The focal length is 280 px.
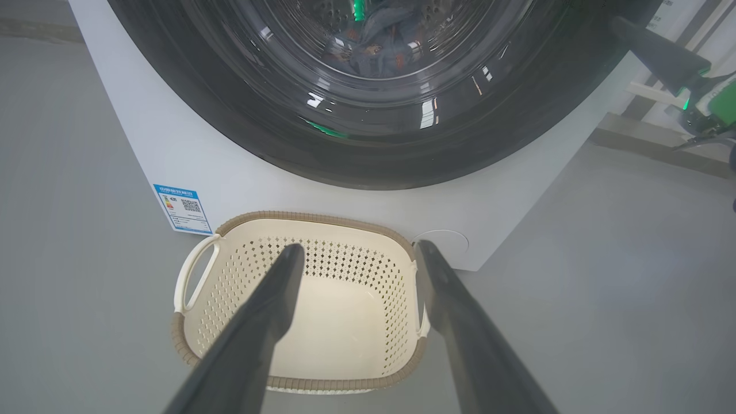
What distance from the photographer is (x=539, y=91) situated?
259mm

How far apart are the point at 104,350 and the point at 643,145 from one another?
69.85 inches

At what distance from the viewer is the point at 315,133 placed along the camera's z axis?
1.031 feet

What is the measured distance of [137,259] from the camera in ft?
1.562

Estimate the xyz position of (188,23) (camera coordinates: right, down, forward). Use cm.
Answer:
(-16.3, -16.1, 24.8)

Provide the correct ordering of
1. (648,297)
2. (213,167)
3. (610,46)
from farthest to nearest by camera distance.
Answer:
(648,297), (213,167), (610,46)

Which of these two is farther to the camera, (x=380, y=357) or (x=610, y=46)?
(x=380, y=357)

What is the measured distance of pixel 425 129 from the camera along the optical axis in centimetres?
30.5

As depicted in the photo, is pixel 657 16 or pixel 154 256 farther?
pixel 154 256

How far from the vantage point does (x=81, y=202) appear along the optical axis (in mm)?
523

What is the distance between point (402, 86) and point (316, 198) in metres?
0.201

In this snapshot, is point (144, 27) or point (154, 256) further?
point (154, 256)

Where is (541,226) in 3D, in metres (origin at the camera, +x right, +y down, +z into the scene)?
(0.445, 0.067, 0.713)

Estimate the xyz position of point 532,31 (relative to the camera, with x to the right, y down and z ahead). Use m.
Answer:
(0.145, -0.149, 0.242)

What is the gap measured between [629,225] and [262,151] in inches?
38.99

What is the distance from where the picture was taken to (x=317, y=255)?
466mm

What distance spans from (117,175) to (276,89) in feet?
1.647

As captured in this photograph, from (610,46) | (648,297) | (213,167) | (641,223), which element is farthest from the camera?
(641,223)

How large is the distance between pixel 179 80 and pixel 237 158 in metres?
0.121

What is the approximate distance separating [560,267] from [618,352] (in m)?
0.184

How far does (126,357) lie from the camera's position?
381 mm

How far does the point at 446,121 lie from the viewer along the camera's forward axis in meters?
0.299

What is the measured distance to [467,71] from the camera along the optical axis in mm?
295
